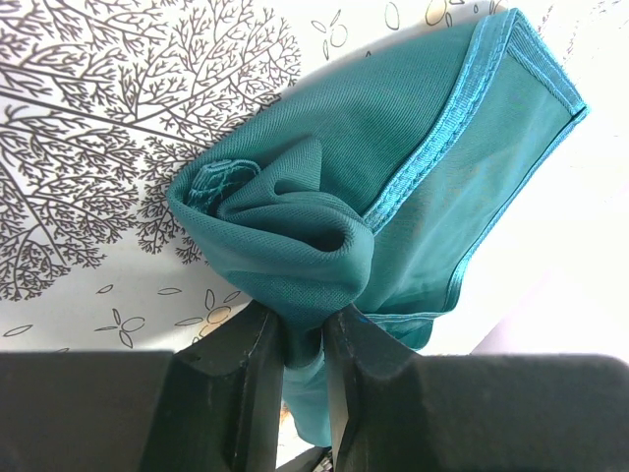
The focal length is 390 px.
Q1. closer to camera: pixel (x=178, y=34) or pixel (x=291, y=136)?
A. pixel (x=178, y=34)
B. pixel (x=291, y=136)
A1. A

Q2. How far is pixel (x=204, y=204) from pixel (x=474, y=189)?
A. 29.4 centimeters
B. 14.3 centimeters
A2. B

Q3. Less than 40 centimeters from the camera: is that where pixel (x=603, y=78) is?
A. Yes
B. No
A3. A

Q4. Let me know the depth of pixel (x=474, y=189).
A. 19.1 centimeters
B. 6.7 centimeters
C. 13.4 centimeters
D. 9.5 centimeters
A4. A

